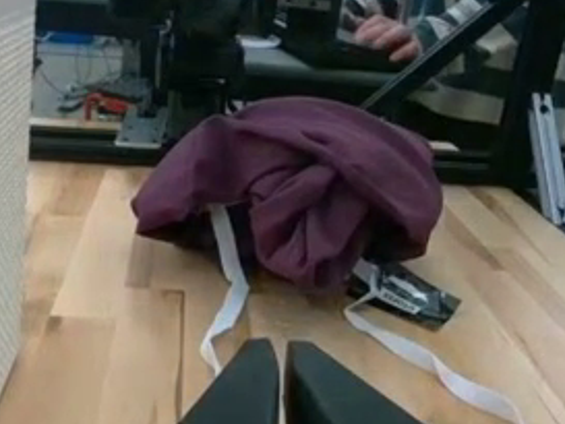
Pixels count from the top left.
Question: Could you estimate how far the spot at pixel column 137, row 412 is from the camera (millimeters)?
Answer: 385 millimeters.

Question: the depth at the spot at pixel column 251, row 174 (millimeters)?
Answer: 560 millimeters.

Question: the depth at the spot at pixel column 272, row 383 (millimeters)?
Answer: 86 millimeters.

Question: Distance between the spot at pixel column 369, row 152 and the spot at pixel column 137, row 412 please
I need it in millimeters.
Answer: 287 millimeters.

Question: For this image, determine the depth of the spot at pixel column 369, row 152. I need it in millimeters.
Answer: 560 millimeters.

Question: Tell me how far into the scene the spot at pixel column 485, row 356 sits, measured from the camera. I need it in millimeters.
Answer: 499 millimeters.

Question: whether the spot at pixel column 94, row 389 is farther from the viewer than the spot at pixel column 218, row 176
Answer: Nope.

